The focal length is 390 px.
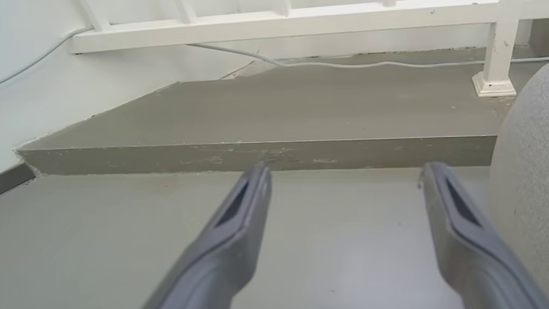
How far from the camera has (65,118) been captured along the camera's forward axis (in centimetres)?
93.2

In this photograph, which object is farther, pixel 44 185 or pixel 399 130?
pixel 44 185

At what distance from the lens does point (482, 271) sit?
2.68 inches

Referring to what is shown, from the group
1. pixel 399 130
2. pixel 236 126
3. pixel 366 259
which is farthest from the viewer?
pixel 236 126

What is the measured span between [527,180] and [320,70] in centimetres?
64.5

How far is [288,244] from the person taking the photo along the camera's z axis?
64.5cm

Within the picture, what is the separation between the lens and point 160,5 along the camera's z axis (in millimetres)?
905

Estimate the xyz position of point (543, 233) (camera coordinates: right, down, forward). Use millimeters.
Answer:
(223, 67, 288)

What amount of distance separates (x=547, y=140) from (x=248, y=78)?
0.74 m

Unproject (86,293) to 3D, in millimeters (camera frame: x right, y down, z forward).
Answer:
(-305, 228, 673)

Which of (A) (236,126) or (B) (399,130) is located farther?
(A) (236,126)

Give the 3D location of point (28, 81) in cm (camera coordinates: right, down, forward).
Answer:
(-50.6, -15.2, 85.4)

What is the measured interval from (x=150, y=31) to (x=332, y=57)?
1.422 feet

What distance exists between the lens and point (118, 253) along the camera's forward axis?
2.372 feet

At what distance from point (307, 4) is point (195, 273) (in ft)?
3.13

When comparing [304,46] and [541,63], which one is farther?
[304,46]

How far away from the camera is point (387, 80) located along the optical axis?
2.680 feet

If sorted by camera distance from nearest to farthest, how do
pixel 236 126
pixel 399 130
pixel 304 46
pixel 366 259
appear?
1. pixel 366 259
2. pixel 399 130
3. pixel 236 126
4. pixel 304 46

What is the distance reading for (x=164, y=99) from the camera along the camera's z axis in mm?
956

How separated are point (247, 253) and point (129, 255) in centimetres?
69.1

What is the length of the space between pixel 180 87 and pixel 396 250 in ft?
2.19

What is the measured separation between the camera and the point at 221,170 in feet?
2.69

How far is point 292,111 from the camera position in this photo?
0.81m
